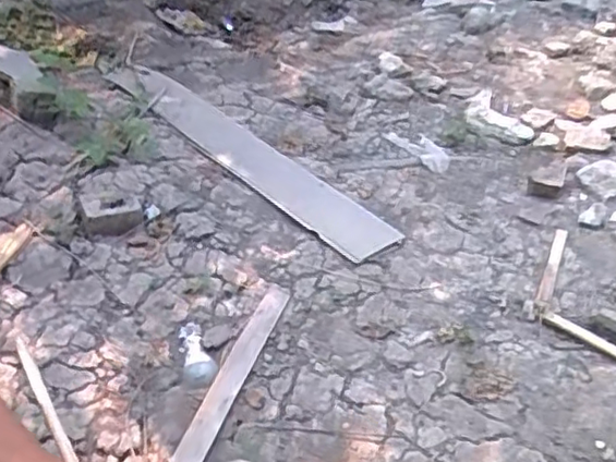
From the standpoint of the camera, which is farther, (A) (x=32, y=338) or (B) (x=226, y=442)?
(A) (x=32, y=338)

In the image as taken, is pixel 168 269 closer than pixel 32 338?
No

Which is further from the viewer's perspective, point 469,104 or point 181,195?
point 469,104

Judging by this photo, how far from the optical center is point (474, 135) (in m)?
1.47

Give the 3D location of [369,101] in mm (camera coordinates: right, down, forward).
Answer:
(136, -287, 1541)

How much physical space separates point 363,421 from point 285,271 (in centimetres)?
30.3

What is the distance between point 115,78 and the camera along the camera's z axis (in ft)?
5.22

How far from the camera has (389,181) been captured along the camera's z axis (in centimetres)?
134.9

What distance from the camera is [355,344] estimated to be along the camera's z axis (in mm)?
1046

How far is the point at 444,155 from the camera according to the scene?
1.43 metres

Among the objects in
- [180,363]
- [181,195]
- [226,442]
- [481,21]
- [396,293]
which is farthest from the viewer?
[481,21]

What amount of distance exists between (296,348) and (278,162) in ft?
1.53

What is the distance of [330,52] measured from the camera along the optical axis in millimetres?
1788

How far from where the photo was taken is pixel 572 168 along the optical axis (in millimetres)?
1362

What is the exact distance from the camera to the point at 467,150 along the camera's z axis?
4.737ft

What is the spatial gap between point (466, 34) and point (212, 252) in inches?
38.33

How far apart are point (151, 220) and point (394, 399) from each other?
527mm

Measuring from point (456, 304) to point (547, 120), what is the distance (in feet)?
1.95

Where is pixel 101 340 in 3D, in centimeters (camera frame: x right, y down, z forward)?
(-30.0, 16.0, 100.6)

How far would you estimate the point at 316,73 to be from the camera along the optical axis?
1.67 meters

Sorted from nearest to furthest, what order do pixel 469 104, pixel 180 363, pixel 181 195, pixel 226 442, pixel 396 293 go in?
pixel 226 442 < pixel 180 363 < pixel 396 293 < pixel 181 195 < pixel 469 104

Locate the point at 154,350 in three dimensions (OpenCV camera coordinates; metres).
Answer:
(-0.224, 0.174, 1.005)

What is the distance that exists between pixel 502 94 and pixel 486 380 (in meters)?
0.81
